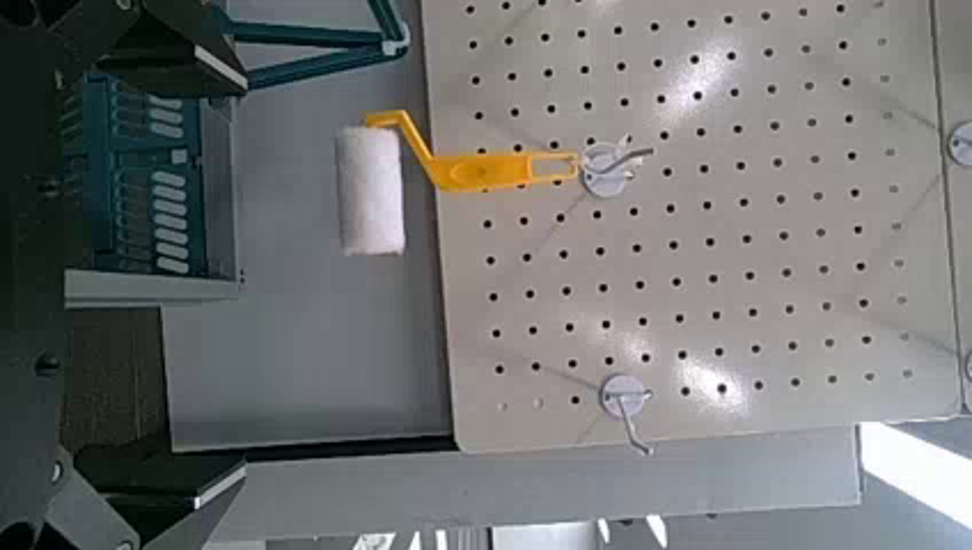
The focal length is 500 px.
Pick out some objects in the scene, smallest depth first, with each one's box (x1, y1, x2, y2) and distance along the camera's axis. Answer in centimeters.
teal plastic crate: [62, 73, 206, 277]; 30.1 cm
yellow paint roller: [335, 110, 580, 254]; 30.3 cm
white pegboard: [424, 0, 961, 451]; 38.5 cm
metal wall hook: [582, 135, 653, 197]; 38.7 cm
metal wall hook: [601, 376, 653, 456]; 38.8 cm

